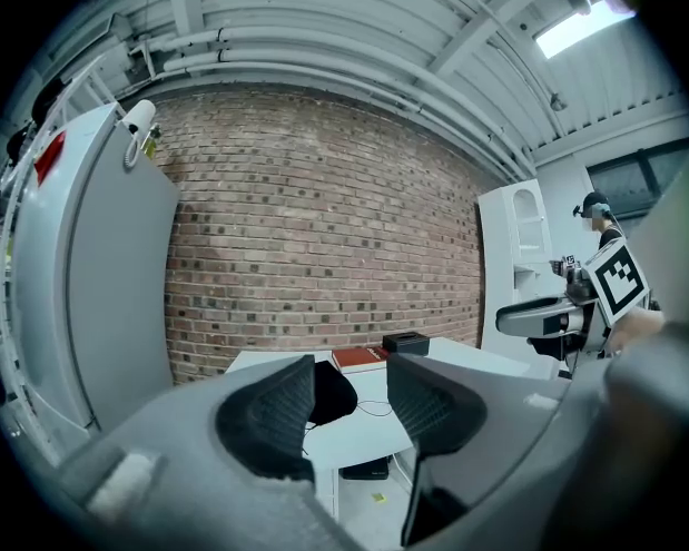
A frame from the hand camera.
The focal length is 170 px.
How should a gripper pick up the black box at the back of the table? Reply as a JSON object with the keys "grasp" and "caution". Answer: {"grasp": "Close the jaws on two opposite sides of the box and lift it straight up", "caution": "Avoid knocking the red item beside it"}
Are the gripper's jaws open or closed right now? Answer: Open, with a gap between them.
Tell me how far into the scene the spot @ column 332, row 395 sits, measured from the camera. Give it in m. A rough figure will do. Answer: 0.45 metres.
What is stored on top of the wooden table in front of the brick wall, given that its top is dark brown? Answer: The table top is white, not dark brown; a red item and a black box are on it.
